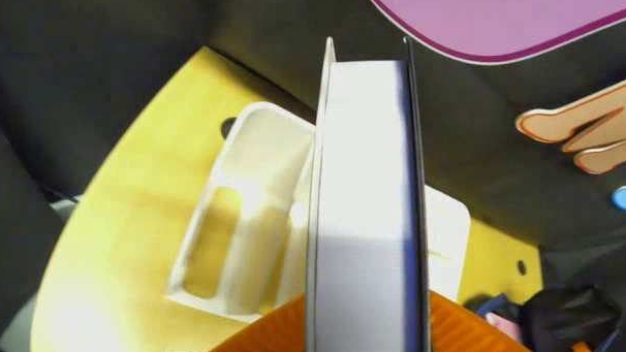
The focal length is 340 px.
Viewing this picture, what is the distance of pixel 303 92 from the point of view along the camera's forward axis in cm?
45.3

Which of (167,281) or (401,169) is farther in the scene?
(167,281)

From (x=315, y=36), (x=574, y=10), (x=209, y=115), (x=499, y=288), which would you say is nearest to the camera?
(x=574, y=10)

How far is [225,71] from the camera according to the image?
0.52 metres

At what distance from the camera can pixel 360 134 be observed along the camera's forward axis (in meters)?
0.12

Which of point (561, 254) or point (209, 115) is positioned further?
point (561, 254)

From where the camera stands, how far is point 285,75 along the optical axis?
0.43m

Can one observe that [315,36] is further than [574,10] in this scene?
Yes

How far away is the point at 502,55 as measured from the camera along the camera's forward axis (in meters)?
0.21

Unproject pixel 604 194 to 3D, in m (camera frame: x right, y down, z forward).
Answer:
(0.590, 0.063, 0.473)

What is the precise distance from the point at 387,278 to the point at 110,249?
0.37 meters

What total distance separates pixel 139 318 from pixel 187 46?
16.69 inches

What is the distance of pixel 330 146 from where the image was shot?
0.13 meters

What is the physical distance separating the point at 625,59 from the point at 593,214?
0.54 meters

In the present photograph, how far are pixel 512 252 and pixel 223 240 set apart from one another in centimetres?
75.9

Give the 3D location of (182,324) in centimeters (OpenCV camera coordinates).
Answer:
(-17.2, 21.2, 35.0)

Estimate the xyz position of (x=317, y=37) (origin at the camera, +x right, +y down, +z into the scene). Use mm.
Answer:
(0, -181, 348)

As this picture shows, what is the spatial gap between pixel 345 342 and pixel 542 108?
1.218 ft

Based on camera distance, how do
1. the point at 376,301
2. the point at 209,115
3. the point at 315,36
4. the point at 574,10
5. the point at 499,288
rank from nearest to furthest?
1. the point at 376,301
2. the point at 574,10
3. the point at 315,36
4. the point at 209,115
5. the point at 499,288

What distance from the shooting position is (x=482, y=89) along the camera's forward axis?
32.4 centimetres

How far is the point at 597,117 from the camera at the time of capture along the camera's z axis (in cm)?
28.5

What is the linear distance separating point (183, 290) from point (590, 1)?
517 millimetres

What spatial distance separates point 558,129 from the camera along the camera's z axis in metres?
0.33
